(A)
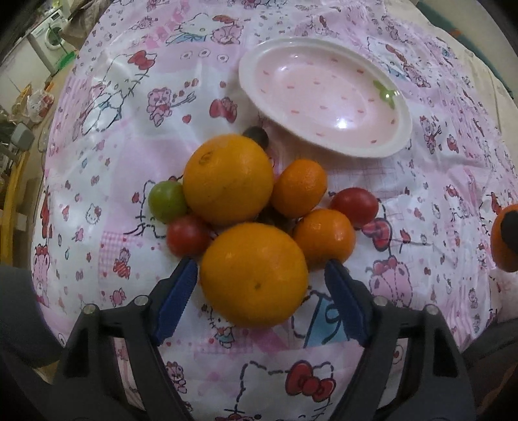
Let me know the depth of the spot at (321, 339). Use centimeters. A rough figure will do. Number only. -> 12
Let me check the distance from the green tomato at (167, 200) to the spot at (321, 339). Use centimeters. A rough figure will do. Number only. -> 15
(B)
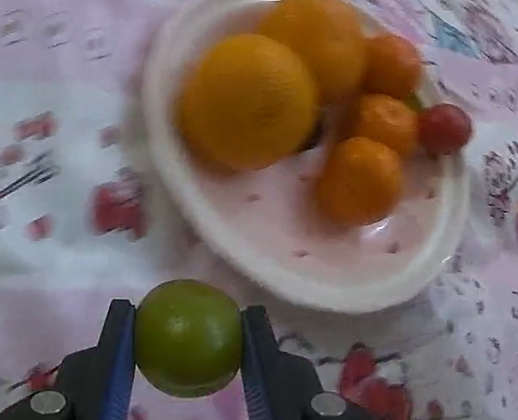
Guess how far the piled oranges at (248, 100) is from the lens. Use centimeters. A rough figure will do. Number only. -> 19
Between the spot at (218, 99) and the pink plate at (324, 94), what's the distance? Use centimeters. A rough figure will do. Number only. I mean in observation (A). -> 12
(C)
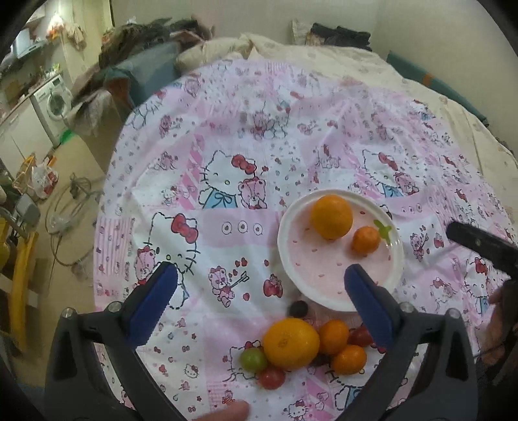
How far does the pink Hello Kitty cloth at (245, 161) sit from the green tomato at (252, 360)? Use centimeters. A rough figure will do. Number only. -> 31
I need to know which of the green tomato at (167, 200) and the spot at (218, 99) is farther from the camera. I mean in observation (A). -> spot at (218, 99)
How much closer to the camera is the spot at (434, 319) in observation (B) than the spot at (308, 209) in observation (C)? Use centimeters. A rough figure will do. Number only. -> 5
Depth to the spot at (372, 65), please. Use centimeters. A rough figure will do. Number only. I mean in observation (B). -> 25
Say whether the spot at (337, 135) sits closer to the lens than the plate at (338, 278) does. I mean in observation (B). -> No.
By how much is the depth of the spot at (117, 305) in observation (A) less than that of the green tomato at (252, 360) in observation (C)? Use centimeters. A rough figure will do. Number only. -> 6
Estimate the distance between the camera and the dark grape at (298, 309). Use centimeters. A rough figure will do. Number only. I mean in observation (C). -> 22
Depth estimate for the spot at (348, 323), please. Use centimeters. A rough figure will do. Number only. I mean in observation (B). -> 23
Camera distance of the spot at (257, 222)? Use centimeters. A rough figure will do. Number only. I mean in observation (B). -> 23
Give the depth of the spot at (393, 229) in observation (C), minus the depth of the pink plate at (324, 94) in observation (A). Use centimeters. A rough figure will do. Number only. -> 8
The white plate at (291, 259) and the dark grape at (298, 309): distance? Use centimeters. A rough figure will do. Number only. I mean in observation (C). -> 7
